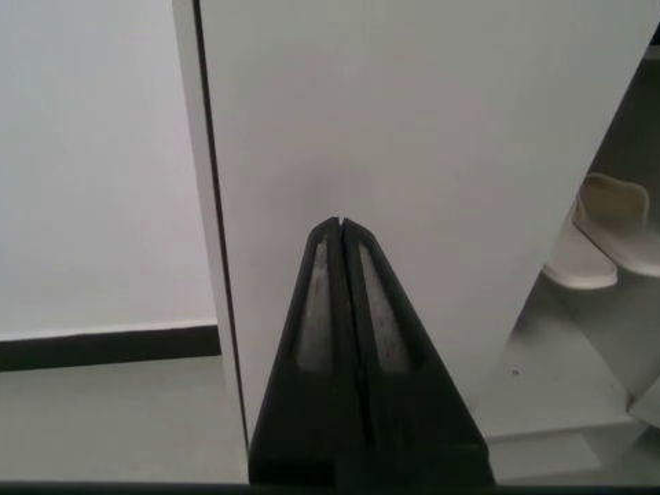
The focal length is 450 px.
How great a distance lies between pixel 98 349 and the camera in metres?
0.77

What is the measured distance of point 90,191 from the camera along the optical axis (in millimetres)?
607

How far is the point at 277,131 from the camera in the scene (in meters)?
0.27

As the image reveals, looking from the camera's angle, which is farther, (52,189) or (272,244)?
(52,189)

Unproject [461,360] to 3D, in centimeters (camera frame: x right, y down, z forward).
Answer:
(13.3, 11.6, 46.4)

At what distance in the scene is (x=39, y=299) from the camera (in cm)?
70.2

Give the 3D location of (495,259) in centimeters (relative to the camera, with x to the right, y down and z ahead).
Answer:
(13.5, 1.0, 37.8)

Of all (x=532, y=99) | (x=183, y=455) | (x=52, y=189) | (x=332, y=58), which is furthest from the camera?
(x=183, y=455)

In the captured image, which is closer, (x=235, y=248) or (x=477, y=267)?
(x=235, y=248)

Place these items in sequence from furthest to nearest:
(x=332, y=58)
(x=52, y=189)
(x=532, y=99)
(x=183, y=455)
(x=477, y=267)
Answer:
(x=183, y=455) → (x=52, y=189) → (x=477, y=267) → (x=532, y=99) → (x=332, y=58)

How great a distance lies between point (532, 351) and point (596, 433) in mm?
178

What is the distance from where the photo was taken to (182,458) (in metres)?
0.70

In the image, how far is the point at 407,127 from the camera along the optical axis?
28.4cm

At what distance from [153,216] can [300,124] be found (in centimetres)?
45.4

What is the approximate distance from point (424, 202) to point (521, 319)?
20.82 inches

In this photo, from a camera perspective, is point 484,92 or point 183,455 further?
point 183,455

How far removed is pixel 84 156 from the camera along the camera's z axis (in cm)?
57.5

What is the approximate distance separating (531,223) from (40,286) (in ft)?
2.31

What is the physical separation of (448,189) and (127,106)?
0.43m

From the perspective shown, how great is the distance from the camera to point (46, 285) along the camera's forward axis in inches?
27.13

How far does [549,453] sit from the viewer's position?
74.8cm

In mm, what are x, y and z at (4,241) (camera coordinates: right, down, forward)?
(-480, -9, 631)

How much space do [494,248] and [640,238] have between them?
0.933 feet
